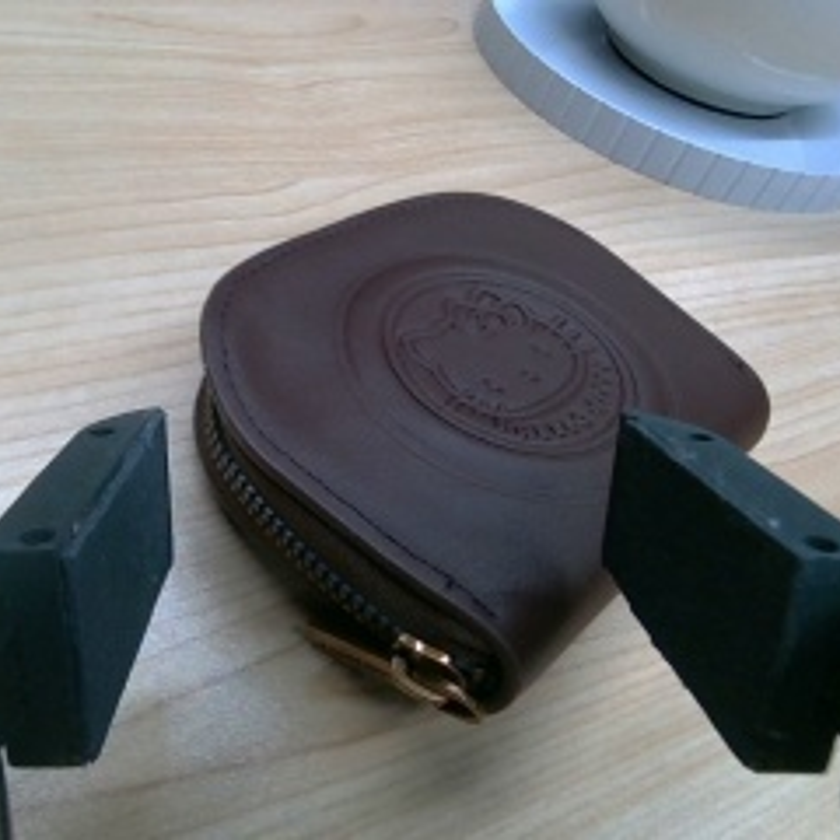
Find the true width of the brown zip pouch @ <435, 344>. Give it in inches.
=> about 3.2 inches
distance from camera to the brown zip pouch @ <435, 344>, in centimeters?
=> about 14.0 centimeters
